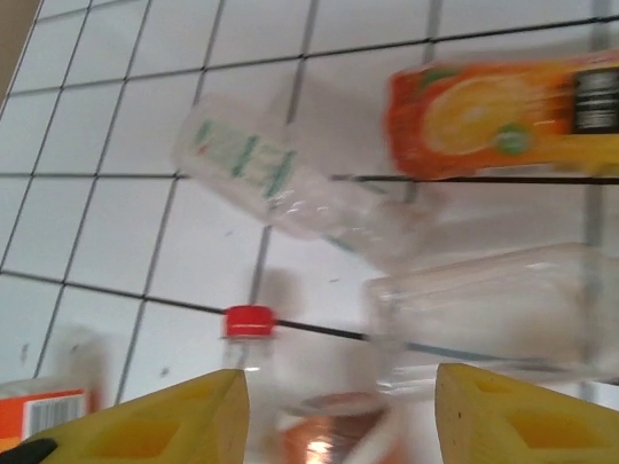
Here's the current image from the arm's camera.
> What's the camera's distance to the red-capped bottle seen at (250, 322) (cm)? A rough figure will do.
26 centimeters
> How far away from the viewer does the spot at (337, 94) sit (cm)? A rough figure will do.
32 centimeters
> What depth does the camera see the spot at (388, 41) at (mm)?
315 millimeters
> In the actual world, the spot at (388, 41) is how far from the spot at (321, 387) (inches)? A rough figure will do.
9 inches
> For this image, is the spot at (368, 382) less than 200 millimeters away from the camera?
No
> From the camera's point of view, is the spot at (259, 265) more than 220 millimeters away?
Yes
